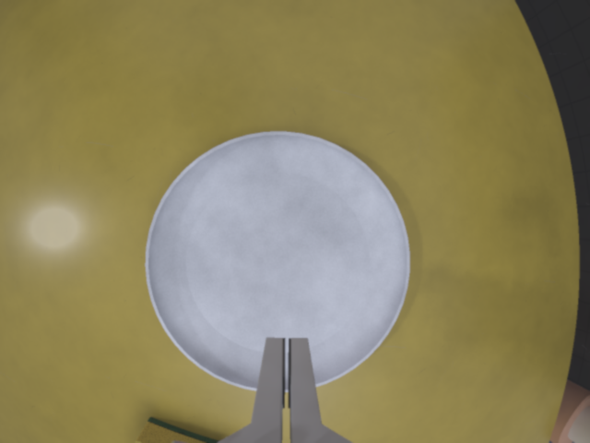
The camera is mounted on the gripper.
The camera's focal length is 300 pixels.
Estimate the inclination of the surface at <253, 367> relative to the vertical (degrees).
62 degrees.
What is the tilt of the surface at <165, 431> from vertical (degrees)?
3 degrees.
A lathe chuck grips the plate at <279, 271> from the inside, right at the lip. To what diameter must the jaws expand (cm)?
15.9 centimeters.
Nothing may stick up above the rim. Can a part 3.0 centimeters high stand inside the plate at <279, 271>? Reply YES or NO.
NO.
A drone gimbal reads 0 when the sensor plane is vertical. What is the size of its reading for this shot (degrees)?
85 degrees.
